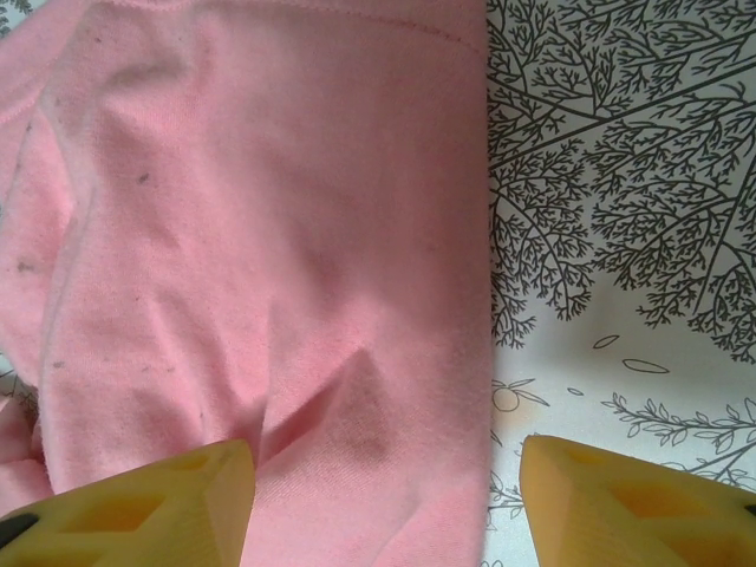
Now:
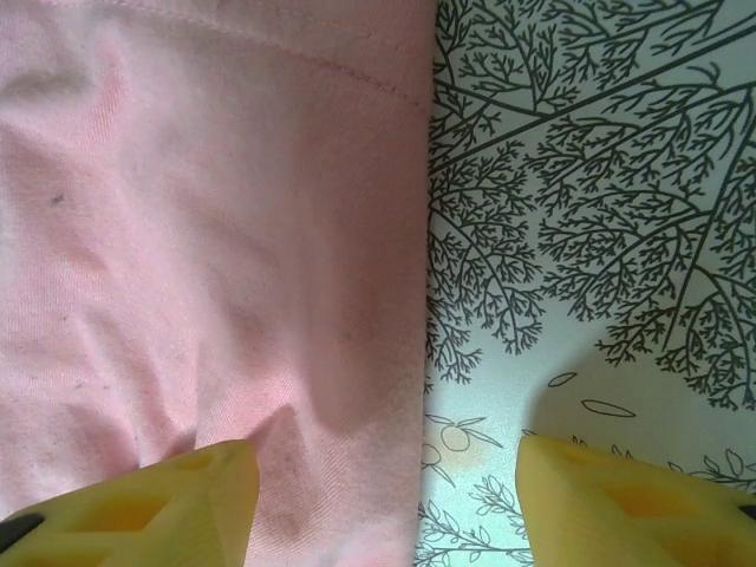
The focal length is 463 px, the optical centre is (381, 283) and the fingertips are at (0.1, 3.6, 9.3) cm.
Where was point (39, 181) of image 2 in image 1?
[130, 160]
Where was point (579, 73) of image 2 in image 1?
[632, 86]
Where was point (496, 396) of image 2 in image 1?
[546, 358]
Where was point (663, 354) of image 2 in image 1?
[694, 317]
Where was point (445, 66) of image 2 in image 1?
[520, 77]
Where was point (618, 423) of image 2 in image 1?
[654, 379]
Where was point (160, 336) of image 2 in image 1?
[227, 308]
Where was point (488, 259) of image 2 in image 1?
[547, 237]
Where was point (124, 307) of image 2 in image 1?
[193, 284]
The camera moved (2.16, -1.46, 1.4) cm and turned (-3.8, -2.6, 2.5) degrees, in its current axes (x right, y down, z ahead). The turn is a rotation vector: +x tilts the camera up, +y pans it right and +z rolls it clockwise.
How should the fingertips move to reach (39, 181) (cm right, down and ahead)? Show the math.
Match in image 1: (130, 160)
Lens distortion: small
Corrected for the turn = (130, 160) rotated by (3.8, 2.6, -2.5) degrees = (146, 141)
Shift in x = 146 - 39 = 107 px
Pixels from centre = 146 - 381 = -235 px
Depth = (focal length · move right - pixels from centre · move ahead) / shift = (463 · 2.16 - (-235) · 1.4) / 107 = (1000.08 - (-329)) / 107 = 1329.08 / 107 = 12.4 cm
Right of the camera ≈ -9.3 cm
Down from the camera ≈ -2.8 cm
From the fingertips = (right, down, depth) - fingertips = (-9.3, -2.8, 12.4) - (0.1, 3.6, 9.3) = (-9.4, -6.4, 3.1) cm
Would the fingertips close on that exact spot? no
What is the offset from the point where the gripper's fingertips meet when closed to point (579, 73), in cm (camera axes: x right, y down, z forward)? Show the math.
Match in image 1: (632, 86)
Lens distortion: small
Corrected for the turn = (632, 86) rotated by (3.8, 2.6, -2.5) degrees = (659, 31)
Shift in x = 659 - 579 = 80 px
Pixels from centre = 659 - 381 = 278 px
Depth = (focal length · move right - pixels from centre · move ahead) / shift = (463 · 2.16 - 278 · 1.4) / 80 = (1000.08 - 389.2) / 80 = 610.88 / 80 = 7.6 cm
Right of the camera = (x - centre x) · depth / focal length = (579 - 381) · 7.6 / 463 = 3.3 cm
Down from the camera = (y - centre y) · depth / focal length = (73 - 283) · 7.6 / 463 = -3.4 cm
From the fingertips = (right, down, depth) - fingertips = (3.3, -3.4, 7.6) - (0.1, 3.6, 9.3) = (3.2, -7.0, -1.7) cm
Would the fingertips close on that exact spot? no
